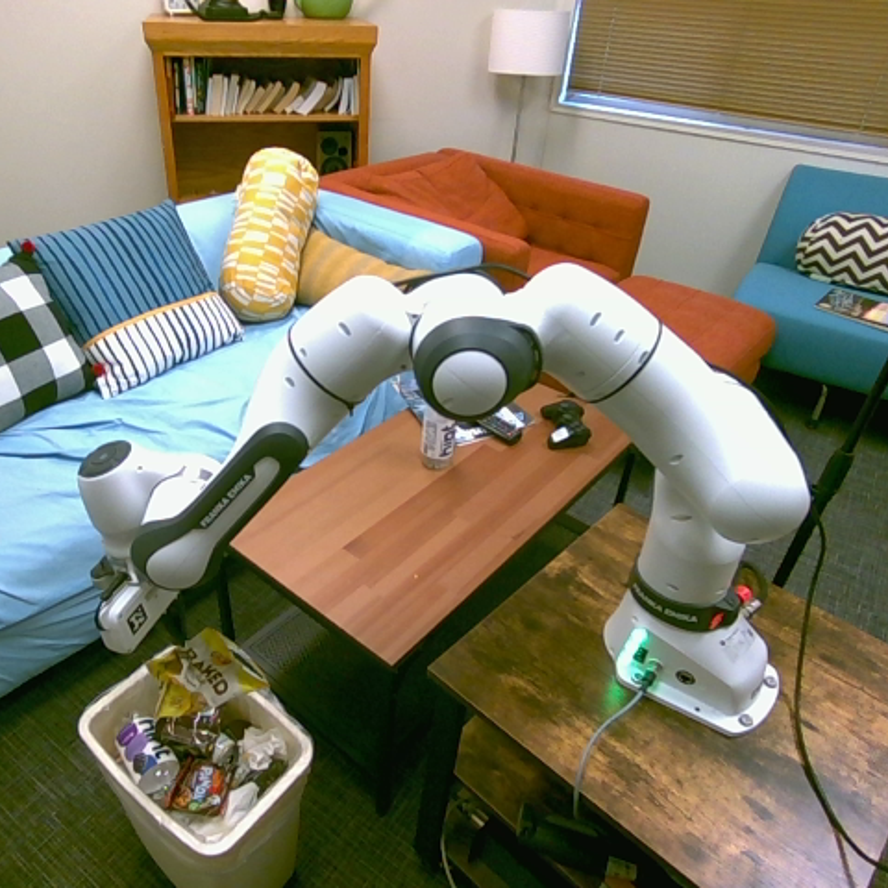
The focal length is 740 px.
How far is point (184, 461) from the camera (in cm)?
89.4
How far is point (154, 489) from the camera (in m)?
0.89
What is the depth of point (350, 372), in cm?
76.7
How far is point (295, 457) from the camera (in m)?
0.78
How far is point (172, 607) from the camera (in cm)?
103.0
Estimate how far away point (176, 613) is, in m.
1.04
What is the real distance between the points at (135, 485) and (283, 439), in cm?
21.9
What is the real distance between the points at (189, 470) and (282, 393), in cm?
18.4
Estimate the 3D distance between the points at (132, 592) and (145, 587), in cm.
2.1
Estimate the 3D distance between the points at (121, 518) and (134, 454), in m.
0.08
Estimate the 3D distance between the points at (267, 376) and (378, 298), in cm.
14.9
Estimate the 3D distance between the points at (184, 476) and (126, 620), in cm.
21.1
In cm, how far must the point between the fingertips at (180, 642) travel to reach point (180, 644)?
1.6
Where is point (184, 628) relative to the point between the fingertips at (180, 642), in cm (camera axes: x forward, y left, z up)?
-1.8, -1.0, 2.6
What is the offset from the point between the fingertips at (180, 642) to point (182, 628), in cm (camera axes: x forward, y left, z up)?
-2.3, -0.8, 2.7
